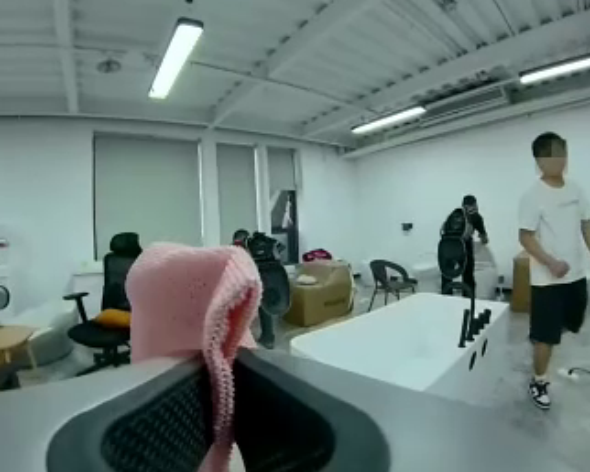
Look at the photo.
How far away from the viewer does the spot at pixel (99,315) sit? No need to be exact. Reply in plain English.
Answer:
The camera's distance to the spot at pixel (99,315) comes out to 1.8 metres.
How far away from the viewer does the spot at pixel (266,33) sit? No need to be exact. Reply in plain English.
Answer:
The camera's distance to the spot at pixel (266,33) comes out to 2.1 metres.
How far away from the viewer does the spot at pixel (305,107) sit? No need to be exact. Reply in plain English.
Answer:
The camera's distance to the spot at pixel (305,107) comes out to 3.9 metres.
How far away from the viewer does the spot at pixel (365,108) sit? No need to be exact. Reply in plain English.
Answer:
The camera's distance to the spot at pixel (365,108) comes out to 3.7 metres.
